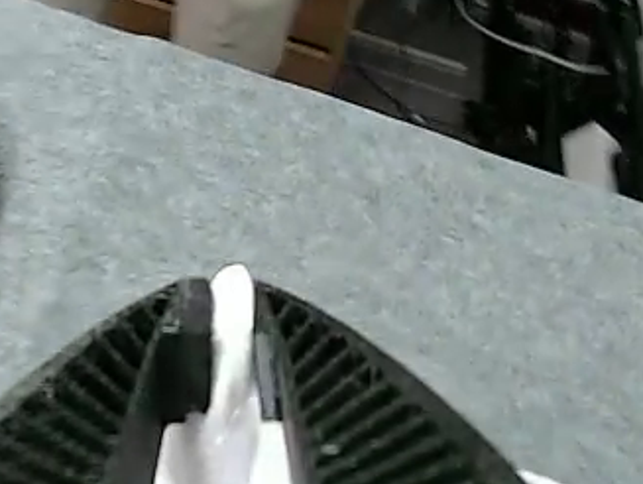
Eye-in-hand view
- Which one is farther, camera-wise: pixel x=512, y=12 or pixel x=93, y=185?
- pixel x=512, y=12
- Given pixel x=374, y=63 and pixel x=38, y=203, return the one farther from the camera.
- pixel x=374, y=63
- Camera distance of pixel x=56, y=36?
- about 58.2cm
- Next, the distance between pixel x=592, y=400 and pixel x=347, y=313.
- about 14.0cm
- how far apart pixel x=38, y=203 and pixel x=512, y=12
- about 112.0cm
